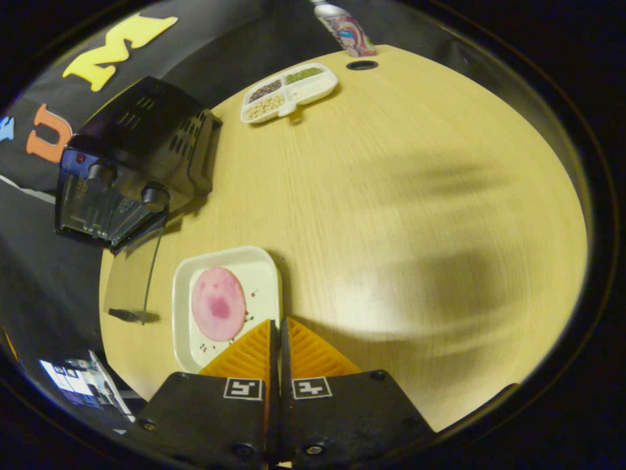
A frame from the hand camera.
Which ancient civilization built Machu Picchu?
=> Machu Picchu was built by the Inca civilization in the 15th century.
Find the depth of the point at x=306, y=269. Report lengths in mm.
=> 156
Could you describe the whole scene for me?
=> A gripper with orange fingers reaches over a light wooden table, close to a pale tray holding a round pink item. A black toaster oven with its glass door open stands on the left, and a divided white container with small bits of food sits farther back. Colorful letters lie on a dark surface behind the oven, and a bottle stands near the far edge of the table.
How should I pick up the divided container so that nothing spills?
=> Keep it level and lift it gently
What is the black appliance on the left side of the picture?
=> A toaster oven
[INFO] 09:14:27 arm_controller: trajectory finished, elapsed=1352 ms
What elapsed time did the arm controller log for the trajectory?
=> 1352 ms
